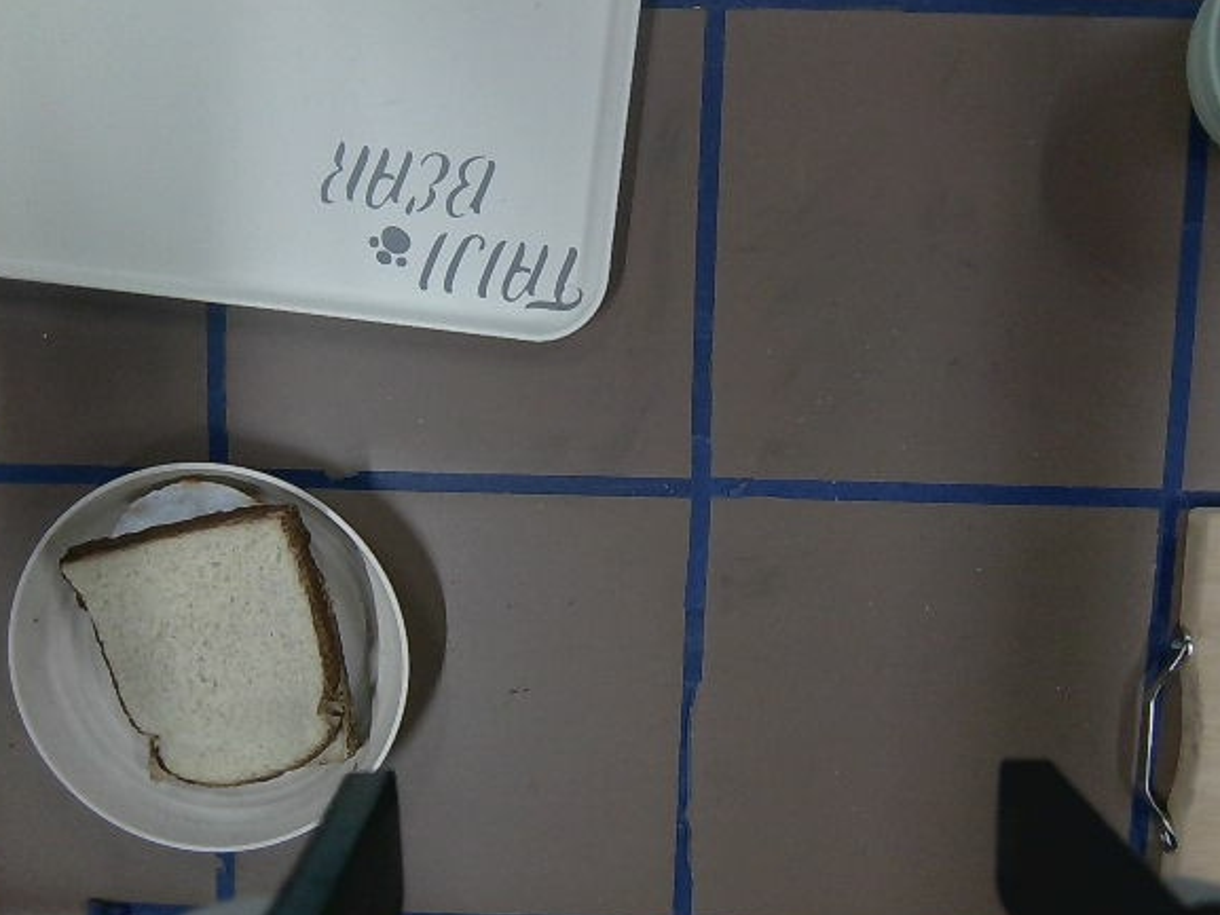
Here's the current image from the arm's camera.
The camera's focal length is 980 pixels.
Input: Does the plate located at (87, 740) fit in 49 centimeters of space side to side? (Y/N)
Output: Y.
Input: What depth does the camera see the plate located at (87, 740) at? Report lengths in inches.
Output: About 20.0 inches.
